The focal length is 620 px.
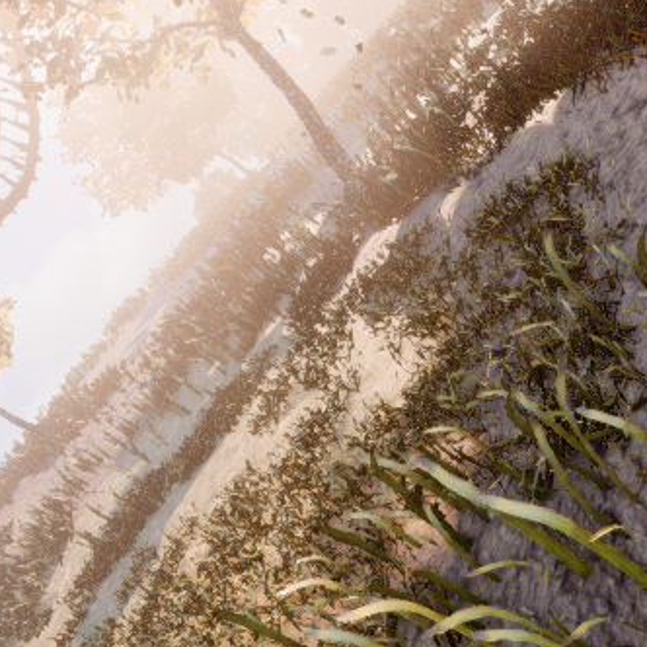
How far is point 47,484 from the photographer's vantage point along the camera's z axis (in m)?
28.6

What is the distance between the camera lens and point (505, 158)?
382 inches

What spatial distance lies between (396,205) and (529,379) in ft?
30.2

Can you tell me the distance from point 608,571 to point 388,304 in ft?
22.8

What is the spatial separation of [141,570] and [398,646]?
896cm

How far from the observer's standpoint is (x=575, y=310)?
5237 millimetres

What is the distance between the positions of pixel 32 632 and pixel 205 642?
11.2m

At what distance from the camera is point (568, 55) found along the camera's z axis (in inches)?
378

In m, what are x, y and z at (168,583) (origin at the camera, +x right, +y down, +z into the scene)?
(-2.42, 4.13, 9.95)

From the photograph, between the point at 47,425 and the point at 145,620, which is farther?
the point at 47,425

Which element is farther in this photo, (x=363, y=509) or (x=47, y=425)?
(x=47, y=425)

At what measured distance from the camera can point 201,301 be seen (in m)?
23.5

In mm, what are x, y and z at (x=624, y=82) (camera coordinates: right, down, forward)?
(3741, -2971, 7551)

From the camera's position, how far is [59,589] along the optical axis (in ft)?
57.4

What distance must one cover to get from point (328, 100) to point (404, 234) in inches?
1054

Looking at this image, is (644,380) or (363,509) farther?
(363,509)

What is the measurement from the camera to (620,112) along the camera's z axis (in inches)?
279

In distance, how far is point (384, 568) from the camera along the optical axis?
5306 mm

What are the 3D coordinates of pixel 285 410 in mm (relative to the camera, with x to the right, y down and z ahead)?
(-620, 1505, 10775)

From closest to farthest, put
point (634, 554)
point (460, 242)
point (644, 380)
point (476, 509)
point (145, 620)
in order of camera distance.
point (634, 554) < point (644, 380) < point (476, 509) < point (460, 242) < point (145, 620)

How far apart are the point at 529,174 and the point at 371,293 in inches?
149

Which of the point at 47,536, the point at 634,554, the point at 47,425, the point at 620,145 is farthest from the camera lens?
the point at 47,425

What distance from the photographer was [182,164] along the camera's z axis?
156 feet
